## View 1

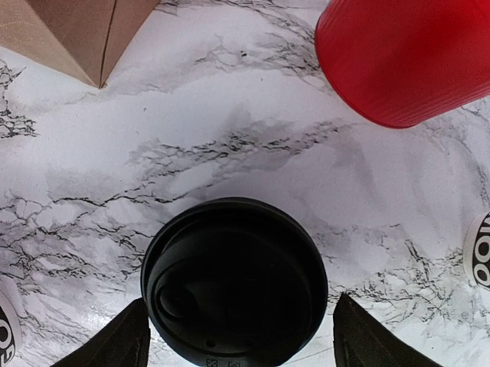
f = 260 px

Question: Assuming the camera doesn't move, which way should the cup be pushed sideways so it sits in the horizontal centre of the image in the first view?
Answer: left

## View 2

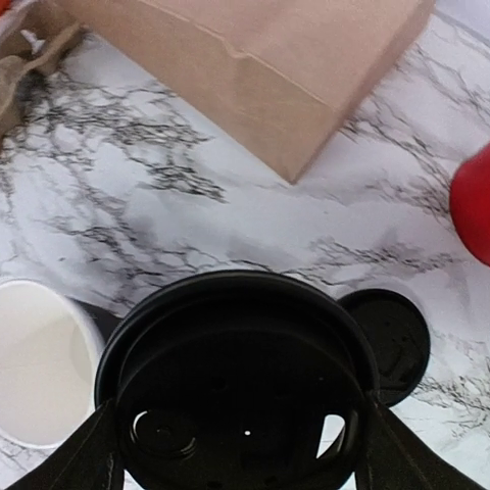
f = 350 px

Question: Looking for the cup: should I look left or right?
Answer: left

